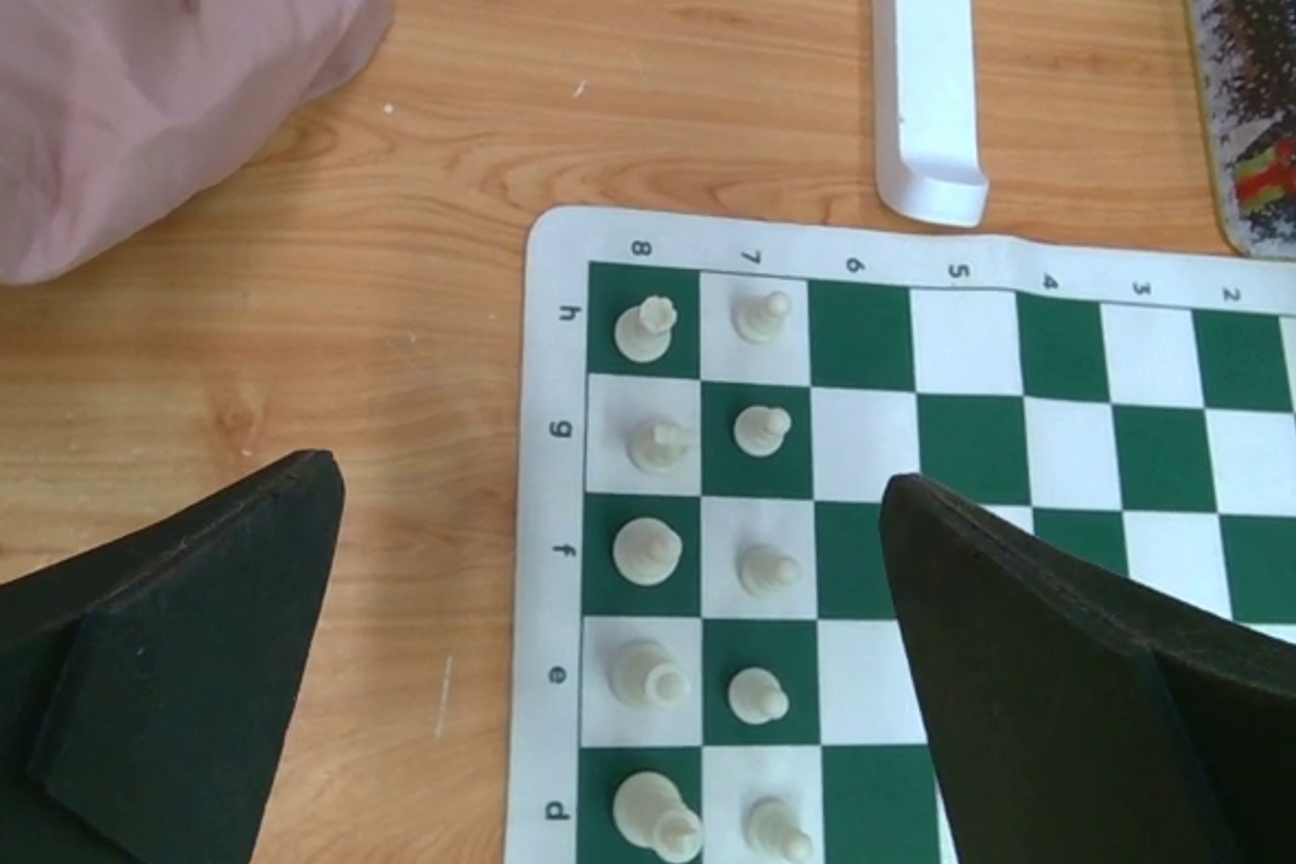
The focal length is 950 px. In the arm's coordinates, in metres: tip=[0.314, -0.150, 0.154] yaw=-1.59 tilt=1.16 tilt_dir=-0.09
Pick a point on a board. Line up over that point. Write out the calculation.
Board: at (1165, 403)
Going straight down, the gripper lands at: (533, 561)
Offset right in the picture ≈ 0.220 m
Offset up in the picture ≈ 0.061 m
Picture right, in the arm's axes = (cos(yaw), sin(yaw)) = (cos(-1.59), sin(-1.59)) = (-0.019, -1.000)
Picture up, in the arm's axes = (-sin(yaw), cos(yaw)) = (1.000, -0.019)
Move = offset right · picture right + offset up · picture up = 0.220 · (-0.019, -1.000) + 0.061 · (1.000, -0.019) = (0.057, -0.221) m
New position = tip + move = (0.314, -0.150) + (0.057, -0.221) = (0.371, -0.371) m
Length of the move = √(0.057² + (-0.221)²) = 0.228 m
Already lined up (within 0.02 m)? 0.228 ≥ 0.02, so no
